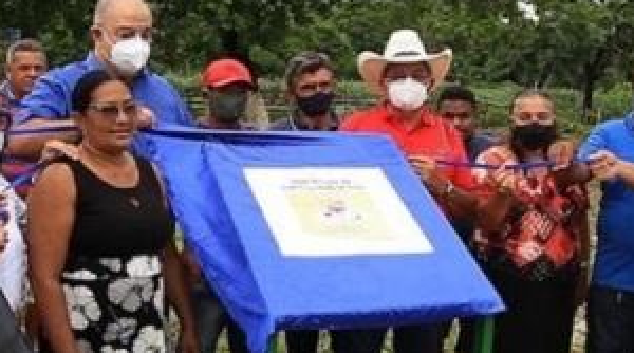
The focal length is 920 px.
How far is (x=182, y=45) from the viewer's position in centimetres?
387

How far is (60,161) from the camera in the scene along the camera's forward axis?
278 cm

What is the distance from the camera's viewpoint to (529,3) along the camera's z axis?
3461mm

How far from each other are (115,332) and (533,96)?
6.48ft

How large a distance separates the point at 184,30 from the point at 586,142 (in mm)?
1724

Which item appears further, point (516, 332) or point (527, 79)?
point (527, 79)

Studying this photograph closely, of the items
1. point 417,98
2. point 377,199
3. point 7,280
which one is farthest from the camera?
point 417,98

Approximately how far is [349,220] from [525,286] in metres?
1.19

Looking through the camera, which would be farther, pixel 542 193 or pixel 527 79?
pixel 527 79

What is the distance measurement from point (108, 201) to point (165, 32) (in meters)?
1.18

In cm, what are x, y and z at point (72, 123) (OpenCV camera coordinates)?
(-81, -18, 308)

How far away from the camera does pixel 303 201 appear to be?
303 cm

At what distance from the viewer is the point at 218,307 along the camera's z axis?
382 cm

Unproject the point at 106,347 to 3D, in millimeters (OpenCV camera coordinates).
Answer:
(-665, 541, 2898)

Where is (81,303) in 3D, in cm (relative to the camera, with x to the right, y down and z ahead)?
(-73, 39, 285)

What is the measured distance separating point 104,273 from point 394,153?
113cm

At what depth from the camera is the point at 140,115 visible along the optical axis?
9.89 feet

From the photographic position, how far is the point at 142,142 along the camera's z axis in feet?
10.5

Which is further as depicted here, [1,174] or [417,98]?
[417,98]

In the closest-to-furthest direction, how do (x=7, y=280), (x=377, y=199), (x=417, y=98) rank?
(x=7, y=280) < (x=377, y=199) < (x=417, y=98)

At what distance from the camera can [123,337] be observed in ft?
9.56

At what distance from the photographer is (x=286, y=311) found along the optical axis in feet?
8.59

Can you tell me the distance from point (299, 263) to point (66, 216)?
0.71 meters
